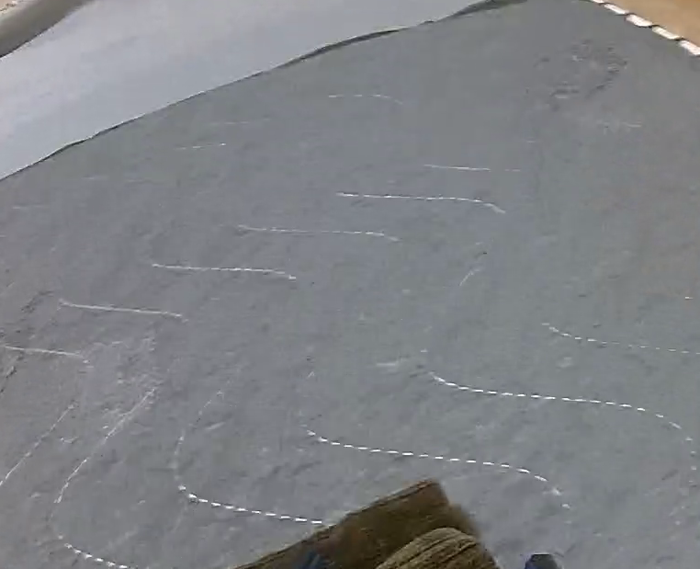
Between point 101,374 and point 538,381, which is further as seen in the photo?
point 101,374

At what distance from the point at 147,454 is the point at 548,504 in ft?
0.532

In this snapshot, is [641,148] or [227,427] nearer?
[227,427]

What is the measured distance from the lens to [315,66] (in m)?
0.544

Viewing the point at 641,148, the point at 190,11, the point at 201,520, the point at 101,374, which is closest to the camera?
the point at 201,520

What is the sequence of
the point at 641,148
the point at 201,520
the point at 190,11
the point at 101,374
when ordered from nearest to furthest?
the point at 201,520 < the point at 101,374 < the point at 641,148 < the point at 190,11

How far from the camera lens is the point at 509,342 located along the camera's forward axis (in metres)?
0.284

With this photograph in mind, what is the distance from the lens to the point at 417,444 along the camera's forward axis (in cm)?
25.3

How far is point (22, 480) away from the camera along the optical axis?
27.6cm

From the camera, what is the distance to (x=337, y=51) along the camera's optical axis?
0.565m

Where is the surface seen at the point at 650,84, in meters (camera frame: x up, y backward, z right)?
(0.150, -0.449, 0.207)

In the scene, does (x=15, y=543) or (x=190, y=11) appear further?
(x=190, y=11)

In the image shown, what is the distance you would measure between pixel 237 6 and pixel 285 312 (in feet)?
1.650

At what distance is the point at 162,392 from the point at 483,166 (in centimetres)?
21.7

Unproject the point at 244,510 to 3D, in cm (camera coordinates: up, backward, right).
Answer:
(-8.2, -24.5, -4.0)

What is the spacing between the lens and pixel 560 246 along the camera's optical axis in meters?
0.327

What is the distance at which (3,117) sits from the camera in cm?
60.9

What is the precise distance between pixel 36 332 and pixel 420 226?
0.214 metres

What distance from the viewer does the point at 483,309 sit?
0.302 meters

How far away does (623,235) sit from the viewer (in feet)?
1.071

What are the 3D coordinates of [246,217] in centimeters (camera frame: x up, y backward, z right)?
(3.9, -39.3, -5.9)

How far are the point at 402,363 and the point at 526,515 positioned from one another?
0.290 ft

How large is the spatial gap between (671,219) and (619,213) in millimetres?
27
